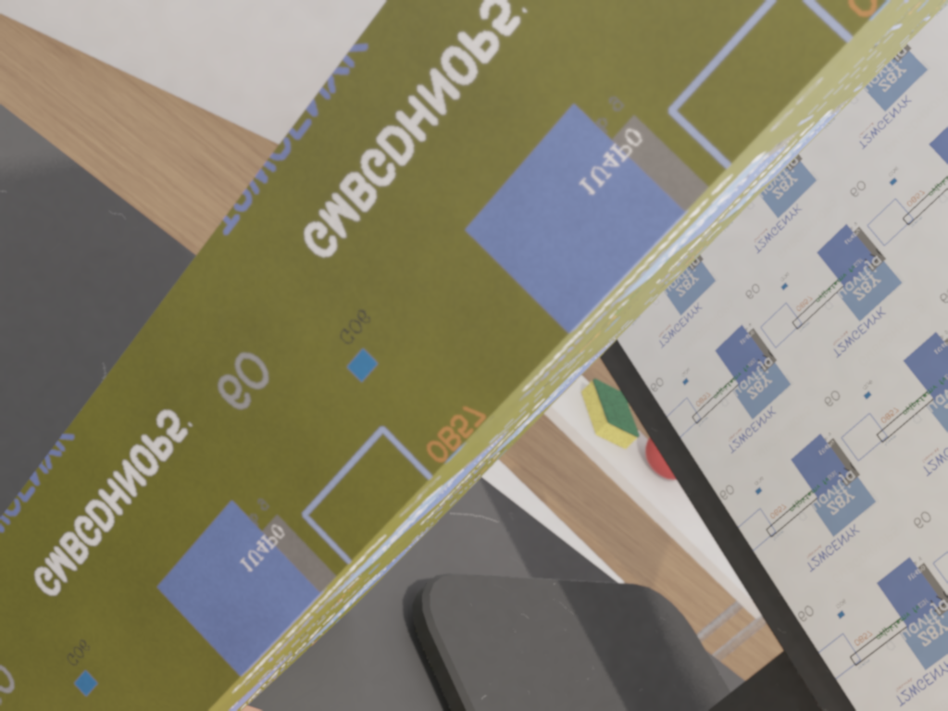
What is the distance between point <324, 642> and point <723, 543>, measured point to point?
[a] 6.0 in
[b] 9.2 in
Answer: a
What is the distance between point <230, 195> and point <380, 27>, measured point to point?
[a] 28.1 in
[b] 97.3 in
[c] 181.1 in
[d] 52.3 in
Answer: b
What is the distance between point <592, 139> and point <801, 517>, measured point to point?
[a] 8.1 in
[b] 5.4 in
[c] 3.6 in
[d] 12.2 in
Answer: d
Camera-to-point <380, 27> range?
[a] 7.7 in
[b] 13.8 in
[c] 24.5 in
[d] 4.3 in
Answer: a
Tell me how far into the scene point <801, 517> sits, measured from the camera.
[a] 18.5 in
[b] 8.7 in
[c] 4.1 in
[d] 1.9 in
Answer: a
